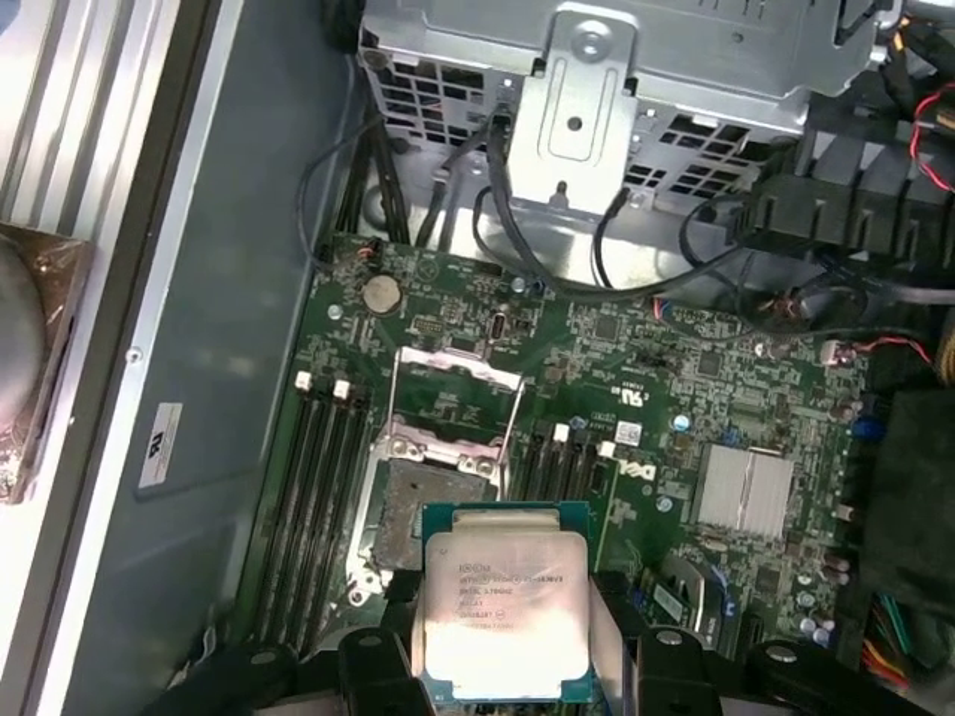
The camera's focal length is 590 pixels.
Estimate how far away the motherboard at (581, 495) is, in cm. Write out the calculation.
True span ≈ 30.3 cm
Opposite edges: (274, 433), (831, 547)
Apparent span = √((831 - 274)² + (547 - 433)²) = 569 px
Depth = focal length × true span / apparent span = 590 × 30.3 / 569 = 31.4 cm
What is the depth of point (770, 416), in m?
0.316
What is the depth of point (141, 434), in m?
0.196
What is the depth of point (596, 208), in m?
0.243
